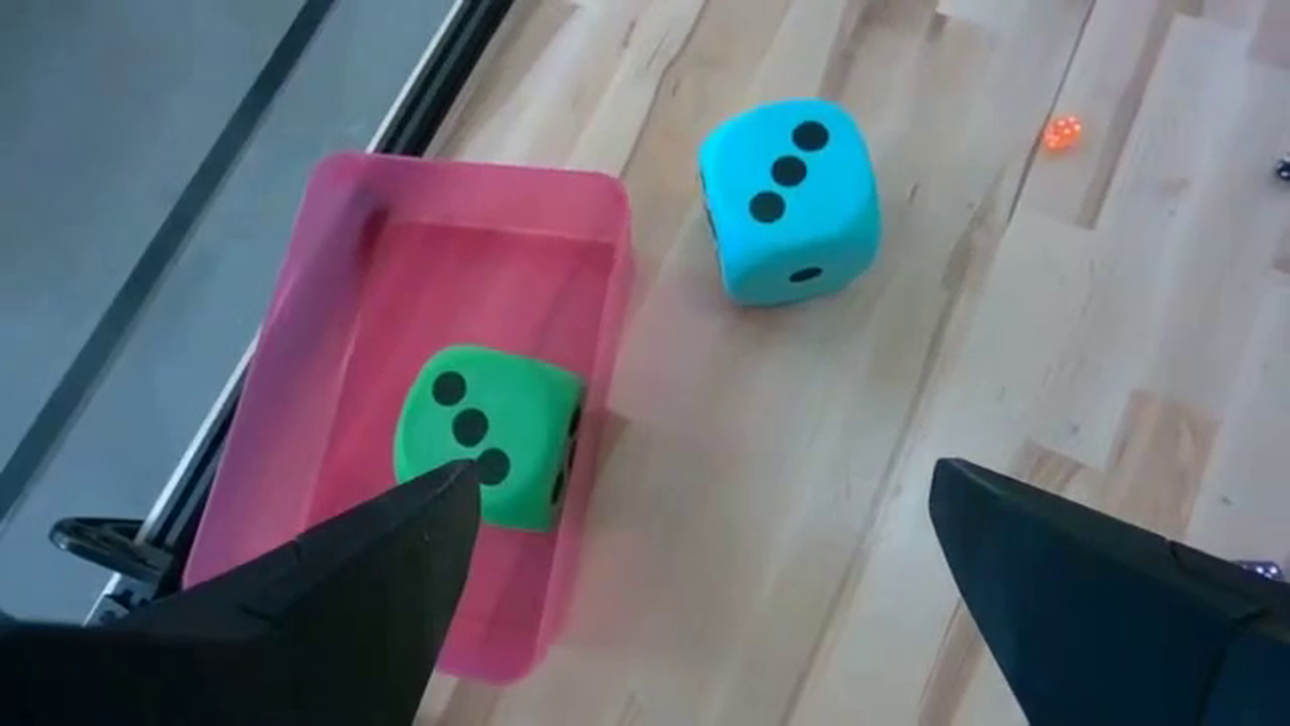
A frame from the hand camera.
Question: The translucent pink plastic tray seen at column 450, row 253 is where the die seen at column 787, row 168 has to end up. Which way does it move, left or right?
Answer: Left.

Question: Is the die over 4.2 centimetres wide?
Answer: Yes.

